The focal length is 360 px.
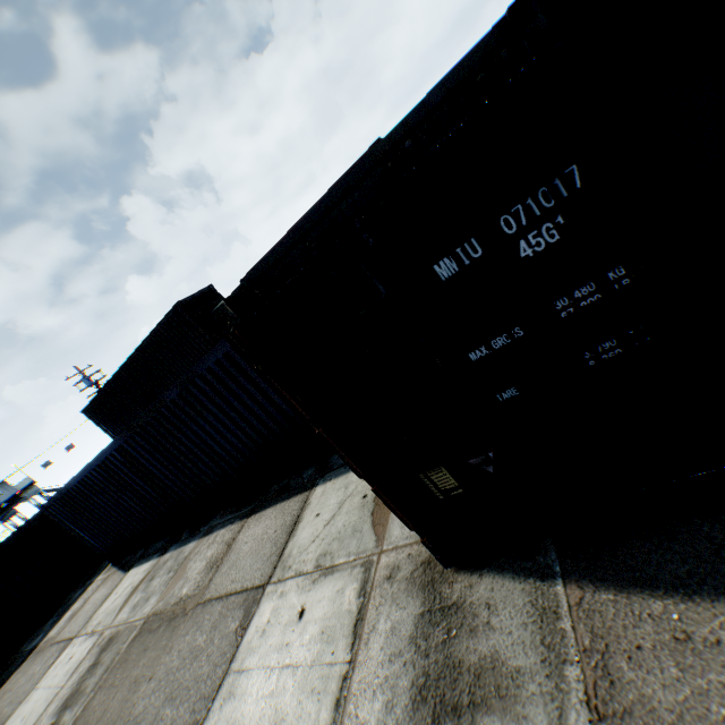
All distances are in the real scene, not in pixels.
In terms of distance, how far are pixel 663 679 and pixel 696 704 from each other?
0.14 meters

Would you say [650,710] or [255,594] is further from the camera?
[255,594]

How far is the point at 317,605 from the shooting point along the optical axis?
410 centimetres

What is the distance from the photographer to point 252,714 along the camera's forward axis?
11.6 ft

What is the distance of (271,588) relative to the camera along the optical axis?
4.98 metres

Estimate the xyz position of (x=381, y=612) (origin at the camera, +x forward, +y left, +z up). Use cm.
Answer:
(345, -18, -238)

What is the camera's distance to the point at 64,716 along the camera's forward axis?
6.14 metres

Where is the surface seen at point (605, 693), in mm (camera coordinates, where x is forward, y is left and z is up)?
(2012, -1348, -1839)

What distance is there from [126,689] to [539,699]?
20.9 feet

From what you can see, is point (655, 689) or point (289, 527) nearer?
point (655, 689)

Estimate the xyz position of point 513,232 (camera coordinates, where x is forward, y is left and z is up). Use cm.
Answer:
(190, -79, 68)

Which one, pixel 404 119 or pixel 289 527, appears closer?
pixel 404 119

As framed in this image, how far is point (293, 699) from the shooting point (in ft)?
11.0

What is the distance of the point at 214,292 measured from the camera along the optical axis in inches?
720

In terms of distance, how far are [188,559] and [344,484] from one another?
188 inches

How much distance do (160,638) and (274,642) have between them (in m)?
3.35

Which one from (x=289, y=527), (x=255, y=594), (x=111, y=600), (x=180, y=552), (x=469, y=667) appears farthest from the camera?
(x=111, y=600)

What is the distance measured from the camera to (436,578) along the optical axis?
333cm

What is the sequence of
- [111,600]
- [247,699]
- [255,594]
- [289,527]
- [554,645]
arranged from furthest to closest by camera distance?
[111,600] > [289,527] > [255,594] > [247,699] > [554,645]

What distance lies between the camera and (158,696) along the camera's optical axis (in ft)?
15.7

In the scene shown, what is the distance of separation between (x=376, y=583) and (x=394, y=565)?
0.26 meters

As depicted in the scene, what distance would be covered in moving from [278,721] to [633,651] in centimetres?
306

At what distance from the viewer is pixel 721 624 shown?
1923 mm
